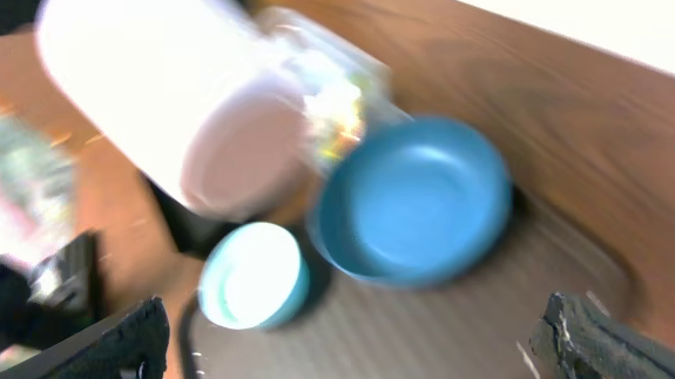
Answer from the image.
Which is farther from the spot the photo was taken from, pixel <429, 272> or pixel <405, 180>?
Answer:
Pixel <405, 180>.
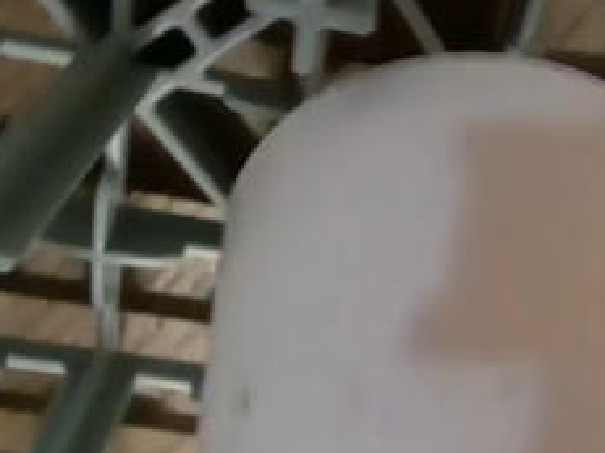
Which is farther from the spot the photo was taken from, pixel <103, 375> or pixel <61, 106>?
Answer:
Pixel <103, 375>.
